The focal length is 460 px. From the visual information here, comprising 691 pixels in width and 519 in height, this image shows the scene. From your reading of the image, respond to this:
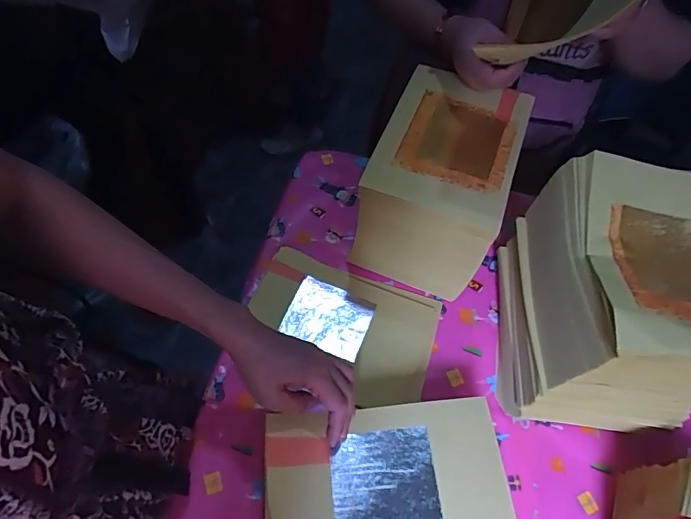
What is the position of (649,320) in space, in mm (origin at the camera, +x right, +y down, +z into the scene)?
(254, 51, 386)

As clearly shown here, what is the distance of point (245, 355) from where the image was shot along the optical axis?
42.1 cm

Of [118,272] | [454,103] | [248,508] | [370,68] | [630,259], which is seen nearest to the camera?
[118,272]

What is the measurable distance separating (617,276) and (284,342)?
31.5 cm

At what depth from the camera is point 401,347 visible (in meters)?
0.598

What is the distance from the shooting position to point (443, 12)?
0.588 metres

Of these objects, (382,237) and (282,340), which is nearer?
(282,340)

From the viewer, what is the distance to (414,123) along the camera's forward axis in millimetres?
564

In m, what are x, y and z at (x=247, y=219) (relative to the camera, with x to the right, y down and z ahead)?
(-0.335, -0.138, 1.578)

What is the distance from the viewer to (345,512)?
43.3 cm

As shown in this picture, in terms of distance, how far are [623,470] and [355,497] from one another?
1.106 feet

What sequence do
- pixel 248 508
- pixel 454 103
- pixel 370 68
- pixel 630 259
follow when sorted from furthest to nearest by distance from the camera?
pixel 370 68 → pixel 454 103 → pixel 248 508 → pixel 630 259

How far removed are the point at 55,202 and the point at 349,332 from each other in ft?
1.218

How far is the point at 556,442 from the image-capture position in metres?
0.561

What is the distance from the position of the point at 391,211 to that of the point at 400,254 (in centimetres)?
8.1

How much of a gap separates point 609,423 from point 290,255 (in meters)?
0.445

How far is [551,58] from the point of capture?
624 mm

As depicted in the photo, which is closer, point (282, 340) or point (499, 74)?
point (282, 340)

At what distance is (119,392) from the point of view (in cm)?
43.0

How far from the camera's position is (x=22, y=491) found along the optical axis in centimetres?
23.6

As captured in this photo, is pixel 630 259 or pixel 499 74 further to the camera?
pixel 499 74

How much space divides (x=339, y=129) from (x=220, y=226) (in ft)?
2.443

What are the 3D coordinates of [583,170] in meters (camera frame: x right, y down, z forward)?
(0.252, -0.095, 0.490)
